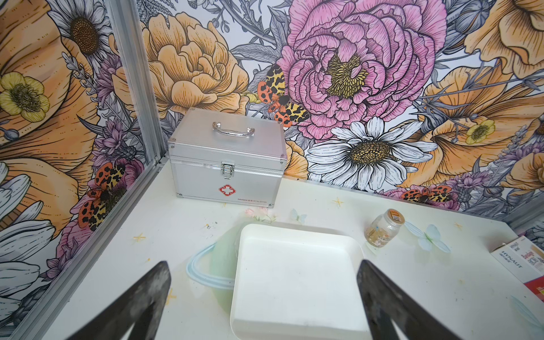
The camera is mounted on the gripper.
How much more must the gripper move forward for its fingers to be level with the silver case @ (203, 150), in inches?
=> ~12.1 inches
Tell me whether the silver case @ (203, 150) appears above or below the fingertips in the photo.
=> Above
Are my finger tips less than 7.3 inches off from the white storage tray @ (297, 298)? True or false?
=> False
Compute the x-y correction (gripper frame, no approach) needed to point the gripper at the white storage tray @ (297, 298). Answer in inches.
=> Right 2.4 inches; down 11.6 inches
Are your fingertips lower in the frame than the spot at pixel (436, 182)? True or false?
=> True
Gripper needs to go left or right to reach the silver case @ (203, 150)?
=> Left
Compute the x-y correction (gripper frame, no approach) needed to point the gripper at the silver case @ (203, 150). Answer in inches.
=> Left 5.2 inches; down 2.7 inches
